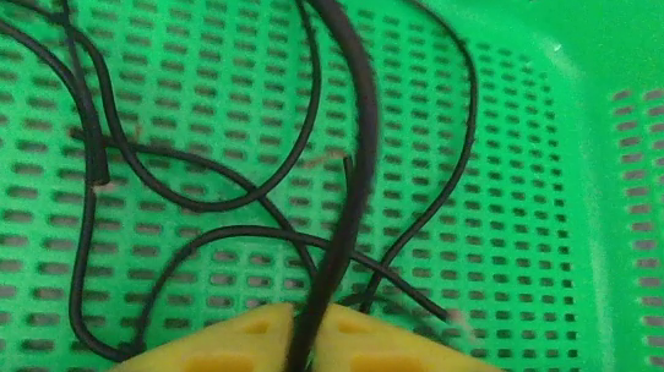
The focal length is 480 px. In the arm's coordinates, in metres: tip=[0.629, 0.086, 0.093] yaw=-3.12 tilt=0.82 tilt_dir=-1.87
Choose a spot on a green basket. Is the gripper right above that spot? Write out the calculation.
Green basket: at (630, 163)
Where the gripper would land: (244, 316)
Gap right in the picture ≈ 0.160 m
Gap up in the picture ≈ 0.059 m
Picture right, in the arm's axes = (cos(yaw), sin(yaw)) = (cos(-3.12), sin(-3.12)) = (-1.000, -0.022)
Picture up, in the arm's axes = (-sin(yaw), cos(yaw)) = (0.022, -1.000)
Move = gap right * picture right + gap up * picture up = 0.160 * (-1.000, -0.022) + 0.059 * (0.022, -1.000) = (-0.159, -0.063) m
Goal = tip + move = (0.629, 0.086) + (-0.159, -0.063) = (0.470, 0.023) m
Length of the move = sqrt((-0.159)^2 + (-0.063)^2) = 0.171 m
Lined up (within 0.02 m)? 0.171 >= 0.02, so no
